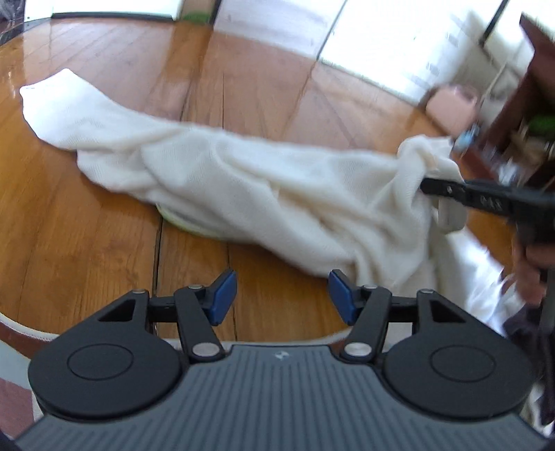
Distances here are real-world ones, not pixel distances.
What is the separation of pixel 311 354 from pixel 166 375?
0.121 feet

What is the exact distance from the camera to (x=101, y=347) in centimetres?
5.4

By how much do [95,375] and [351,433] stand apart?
0.198 ft

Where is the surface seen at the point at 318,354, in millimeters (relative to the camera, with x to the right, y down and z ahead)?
(9, 33, 60)

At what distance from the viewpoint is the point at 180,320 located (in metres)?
0.076

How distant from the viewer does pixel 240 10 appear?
2.376ft

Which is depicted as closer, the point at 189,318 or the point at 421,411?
the point at 421,411

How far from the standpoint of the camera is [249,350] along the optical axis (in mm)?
62

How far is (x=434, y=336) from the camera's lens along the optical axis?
0.200 feet

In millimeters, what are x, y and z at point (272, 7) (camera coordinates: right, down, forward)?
(-40, -835, 735)

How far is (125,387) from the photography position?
4.3 centimetres

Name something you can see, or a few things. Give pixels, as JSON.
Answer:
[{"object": "cream knit garment", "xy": [222, 173]}, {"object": "wooden floor", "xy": [104, 222]}]

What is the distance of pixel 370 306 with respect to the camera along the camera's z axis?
0.286 ft

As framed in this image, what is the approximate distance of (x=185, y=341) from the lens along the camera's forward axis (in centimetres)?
6.6

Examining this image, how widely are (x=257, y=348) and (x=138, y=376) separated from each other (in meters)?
0.032
